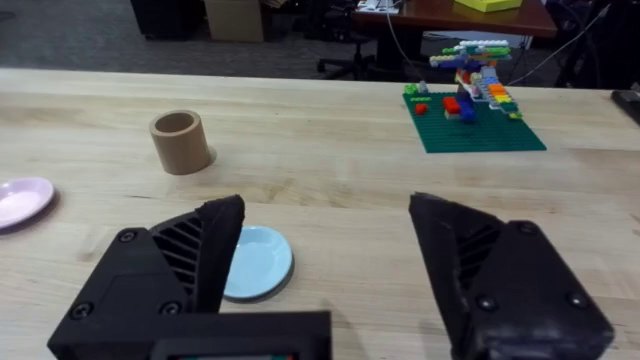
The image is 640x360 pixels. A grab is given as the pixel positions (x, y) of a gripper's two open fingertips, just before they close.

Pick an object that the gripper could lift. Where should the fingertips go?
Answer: [[147, 151], [213, 135]]

